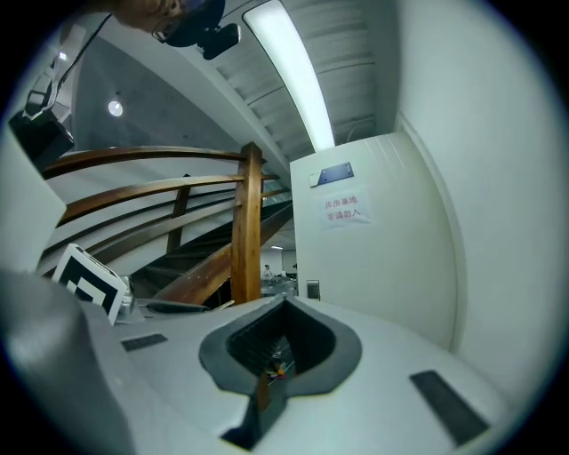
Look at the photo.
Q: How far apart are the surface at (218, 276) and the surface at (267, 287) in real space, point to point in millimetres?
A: 617 mm.
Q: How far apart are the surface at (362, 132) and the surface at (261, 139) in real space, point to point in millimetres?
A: 1106 mm.
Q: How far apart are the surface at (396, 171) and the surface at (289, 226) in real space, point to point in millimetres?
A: 3264 mm.
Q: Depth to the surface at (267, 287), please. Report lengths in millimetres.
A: 1252 mm.
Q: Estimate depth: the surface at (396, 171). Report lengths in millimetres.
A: 616 mm.
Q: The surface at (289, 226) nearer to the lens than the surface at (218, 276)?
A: No.
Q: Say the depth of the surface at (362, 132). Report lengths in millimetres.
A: 1190 mm.
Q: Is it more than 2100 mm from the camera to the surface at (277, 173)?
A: No.
